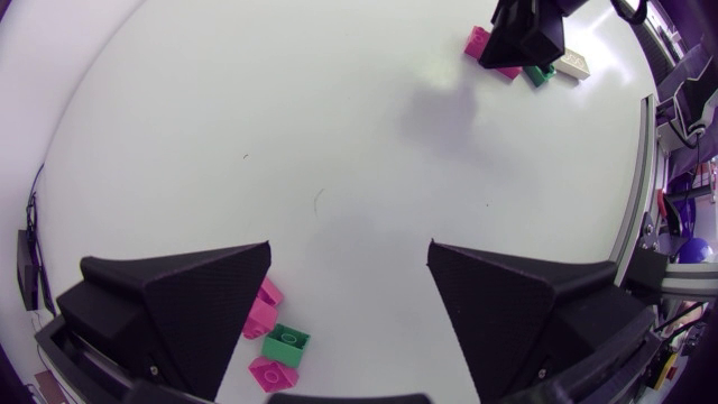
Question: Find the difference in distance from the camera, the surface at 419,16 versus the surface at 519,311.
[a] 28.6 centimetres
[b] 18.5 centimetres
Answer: b

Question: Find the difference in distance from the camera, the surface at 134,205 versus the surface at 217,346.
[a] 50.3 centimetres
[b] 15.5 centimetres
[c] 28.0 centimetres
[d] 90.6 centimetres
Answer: b

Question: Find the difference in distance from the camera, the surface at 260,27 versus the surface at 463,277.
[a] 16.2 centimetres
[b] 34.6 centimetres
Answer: a

